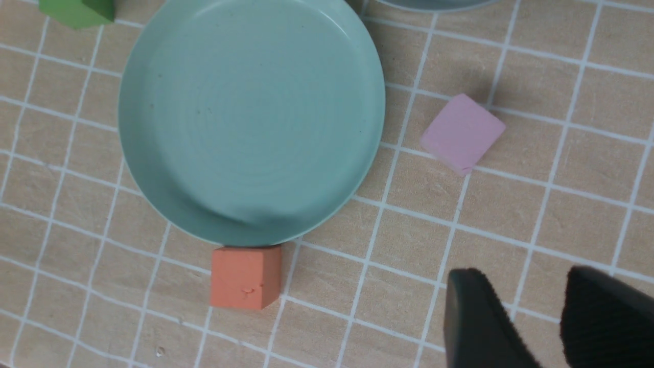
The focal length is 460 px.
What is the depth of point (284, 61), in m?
0.322
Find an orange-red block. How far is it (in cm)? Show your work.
Position in the image: (246, 277)
Endpoints: (211, 276), (281, 277)
Size in the image = sqrt((281 - 211)^2 + (277 - 276)^2) = 70 px
Physical size ≈ 4.7 cm
Distance = focal length * physical size / size in the image = 460 * 4.7 / 70 = 30.9 cm
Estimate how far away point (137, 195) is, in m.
0.342
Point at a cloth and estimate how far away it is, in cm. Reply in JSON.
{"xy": [527, 278], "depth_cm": 29.1}
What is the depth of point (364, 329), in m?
0.309
